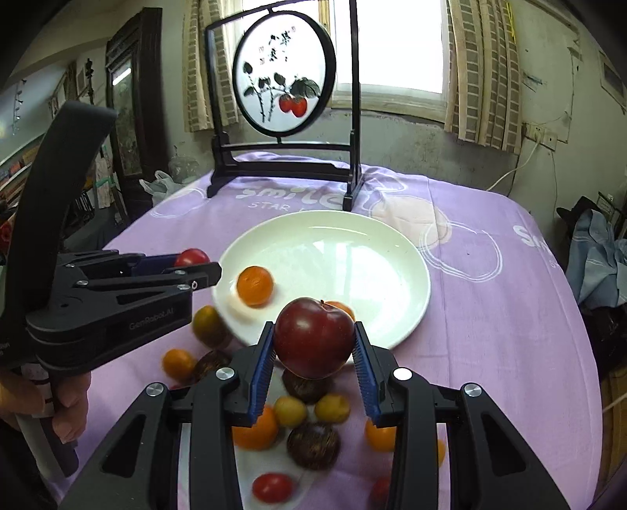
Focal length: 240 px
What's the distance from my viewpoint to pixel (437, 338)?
Depth: 9.1 inches.
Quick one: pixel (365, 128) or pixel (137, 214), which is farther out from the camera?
It's pixel (137, 214).
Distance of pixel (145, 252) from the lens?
Pixel (145, 252) sits about 14.6 inches away.
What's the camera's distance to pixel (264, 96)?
Maybe 16.8 inches.
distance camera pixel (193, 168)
The camera is 52.8 inches from pixel (193, 168).
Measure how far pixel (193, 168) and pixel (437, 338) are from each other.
roughly 63.7 inches
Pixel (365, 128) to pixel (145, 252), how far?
I'd say 38.7 inches.
